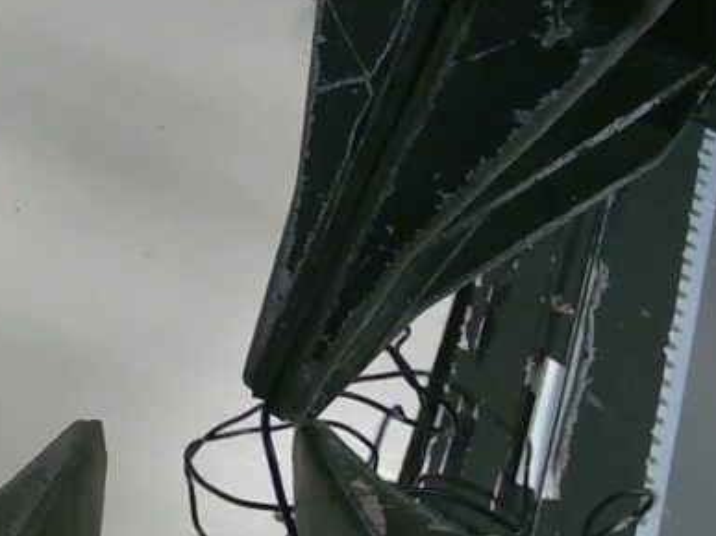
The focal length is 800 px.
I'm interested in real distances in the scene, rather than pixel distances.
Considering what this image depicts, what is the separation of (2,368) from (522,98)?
0.30 meters

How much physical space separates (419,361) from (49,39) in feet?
0.81

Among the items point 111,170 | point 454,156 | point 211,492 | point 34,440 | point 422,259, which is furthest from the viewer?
point 111,170

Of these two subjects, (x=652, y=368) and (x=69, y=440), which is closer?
(x=69, y=440)

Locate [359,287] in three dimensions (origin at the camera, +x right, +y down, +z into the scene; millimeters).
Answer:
(0, 3, 115)

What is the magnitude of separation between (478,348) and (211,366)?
139mm

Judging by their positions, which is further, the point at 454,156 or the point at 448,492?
the point at 448,492

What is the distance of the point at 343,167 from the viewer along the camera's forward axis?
0.11 m

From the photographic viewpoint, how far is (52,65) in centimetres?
39.0

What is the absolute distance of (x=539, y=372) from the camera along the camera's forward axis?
0.43 m

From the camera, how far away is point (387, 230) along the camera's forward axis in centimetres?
10.9

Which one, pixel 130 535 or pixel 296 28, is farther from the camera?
pixel 296 28

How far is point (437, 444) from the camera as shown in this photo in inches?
15.52

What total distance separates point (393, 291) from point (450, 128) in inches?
1.13

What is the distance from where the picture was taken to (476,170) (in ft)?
0.33

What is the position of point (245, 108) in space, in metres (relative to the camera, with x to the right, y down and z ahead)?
(-0.060, -0.083, 0.422)

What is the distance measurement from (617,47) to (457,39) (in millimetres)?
17

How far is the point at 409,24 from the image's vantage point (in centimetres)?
9.7

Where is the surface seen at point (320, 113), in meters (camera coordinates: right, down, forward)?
(-0.005, -0.020, 0.107)

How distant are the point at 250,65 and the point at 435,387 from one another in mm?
194

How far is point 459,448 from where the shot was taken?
39.8cm

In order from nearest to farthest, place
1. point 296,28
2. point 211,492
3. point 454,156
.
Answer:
point 454,156
point 211,492
point 296,28

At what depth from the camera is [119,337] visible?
1.161 ft
